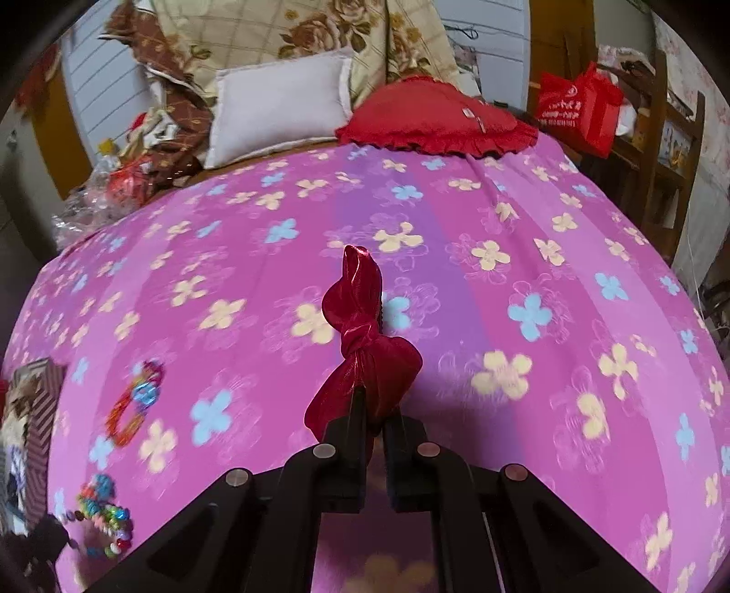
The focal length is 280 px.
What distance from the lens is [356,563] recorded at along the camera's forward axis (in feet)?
0.357

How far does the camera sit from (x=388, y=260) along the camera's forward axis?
0.787ft

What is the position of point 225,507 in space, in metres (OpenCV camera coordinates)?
(-0.032, 0.042, 0.048)

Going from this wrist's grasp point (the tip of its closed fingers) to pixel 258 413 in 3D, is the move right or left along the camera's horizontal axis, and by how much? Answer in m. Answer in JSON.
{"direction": "left", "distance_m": 0.072}

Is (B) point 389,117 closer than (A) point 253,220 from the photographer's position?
No

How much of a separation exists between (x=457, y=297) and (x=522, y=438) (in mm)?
115

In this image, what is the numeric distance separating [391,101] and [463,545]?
25.77 inches

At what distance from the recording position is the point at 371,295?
0.413 ft

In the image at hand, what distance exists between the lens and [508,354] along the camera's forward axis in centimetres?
17.5

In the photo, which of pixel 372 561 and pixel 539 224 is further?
pixel 539 224

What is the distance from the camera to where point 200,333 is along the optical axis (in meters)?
0.211

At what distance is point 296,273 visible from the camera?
0.241 m

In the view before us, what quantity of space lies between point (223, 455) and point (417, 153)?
0.472m

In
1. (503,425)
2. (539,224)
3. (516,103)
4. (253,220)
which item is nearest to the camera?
(503,425)

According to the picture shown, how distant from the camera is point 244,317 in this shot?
0.710 ft

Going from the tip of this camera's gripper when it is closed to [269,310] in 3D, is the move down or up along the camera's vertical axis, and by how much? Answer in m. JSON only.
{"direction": "up", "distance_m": 0.047}

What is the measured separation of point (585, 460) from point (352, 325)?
16.7 cm

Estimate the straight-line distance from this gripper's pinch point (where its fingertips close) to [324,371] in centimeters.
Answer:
6.1

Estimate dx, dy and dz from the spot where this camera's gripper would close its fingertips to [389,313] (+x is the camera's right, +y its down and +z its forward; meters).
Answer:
(0.015, -0.044, 0.076)

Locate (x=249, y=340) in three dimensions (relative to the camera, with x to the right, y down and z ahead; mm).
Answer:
(-90, 13, 202)

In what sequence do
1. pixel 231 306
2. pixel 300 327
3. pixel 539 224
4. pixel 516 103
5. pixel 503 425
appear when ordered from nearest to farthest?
pixel 503 425 → pixel 300 327 → pixel 231 306 → pixel 539 224 → pixel 516 103

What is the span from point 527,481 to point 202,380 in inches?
8.28

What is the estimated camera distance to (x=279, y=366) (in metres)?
0.186

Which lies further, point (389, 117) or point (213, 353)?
point (389, 117)

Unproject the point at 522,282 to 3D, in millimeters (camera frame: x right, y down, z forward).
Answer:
(131, -35, 211)

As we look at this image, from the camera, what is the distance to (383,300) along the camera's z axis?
213 millimetres

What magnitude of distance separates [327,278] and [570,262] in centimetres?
23.7
